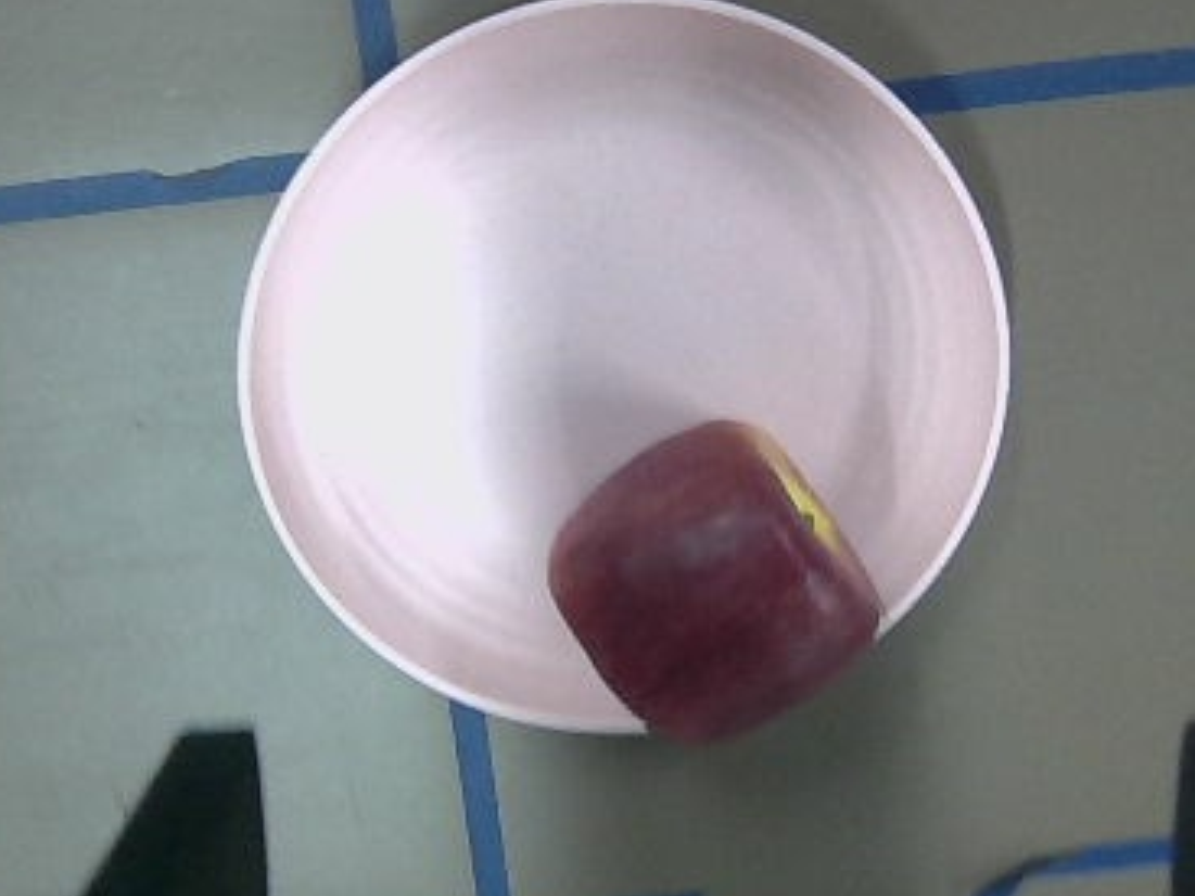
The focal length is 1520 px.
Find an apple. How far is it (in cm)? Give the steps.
Location: (711, 581)
Edges: (628, 464), (789, 706)
Size in the image = √((789 - 628)² + (706 - 464)²) = 291 px
Physical size ≈ 7.1 cm
Distance from the camera = focal length × physical size / size in the image = 1520 × 7.1 / 291 = 37.1 cm
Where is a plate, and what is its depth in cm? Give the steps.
Location: (512, 337)
Edges: (261, 498), (975, 206)
Size in the image = √((975 - 261)² + (498 - 206)²) = 771 px
Physical size ≈ 19.5 cm
Distance from the camera = focal length × physical size / size in the image = 1520 × 19.5 / 771 = 38.4 cm
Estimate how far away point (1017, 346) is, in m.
0.419
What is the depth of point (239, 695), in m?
0.439
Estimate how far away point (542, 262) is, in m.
0.405
